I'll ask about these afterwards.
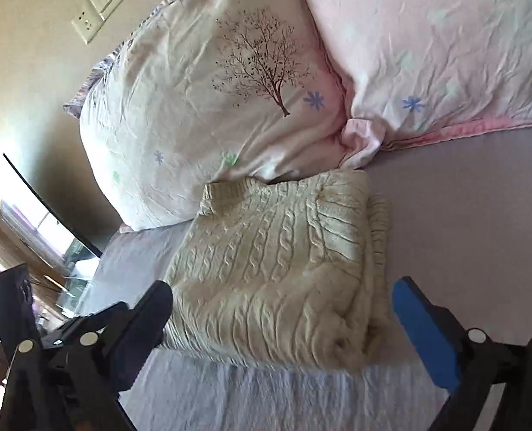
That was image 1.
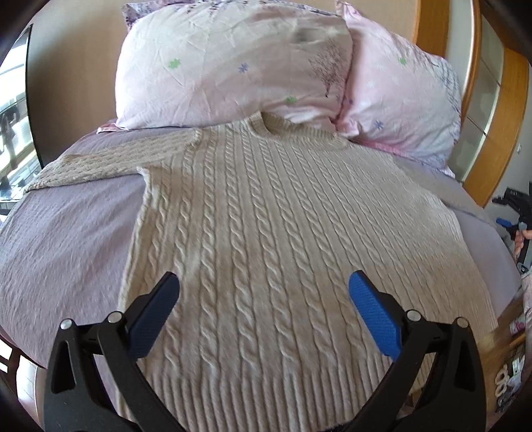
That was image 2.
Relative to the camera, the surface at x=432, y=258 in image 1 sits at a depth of 7.6 inches.
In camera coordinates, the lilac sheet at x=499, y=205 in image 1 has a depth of 6.9 inches.
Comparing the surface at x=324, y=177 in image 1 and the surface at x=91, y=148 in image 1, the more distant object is the surface at x=91, y=148 in image 1.
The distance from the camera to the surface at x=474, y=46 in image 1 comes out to 5.9 inches.
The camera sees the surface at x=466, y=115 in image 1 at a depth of 8.9 inches.
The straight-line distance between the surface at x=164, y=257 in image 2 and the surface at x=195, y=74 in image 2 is 13.1 inches.
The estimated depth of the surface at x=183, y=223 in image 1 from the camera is 18.3 inches.
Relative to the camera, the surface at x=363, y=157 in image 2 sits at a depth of 14.9 inches.
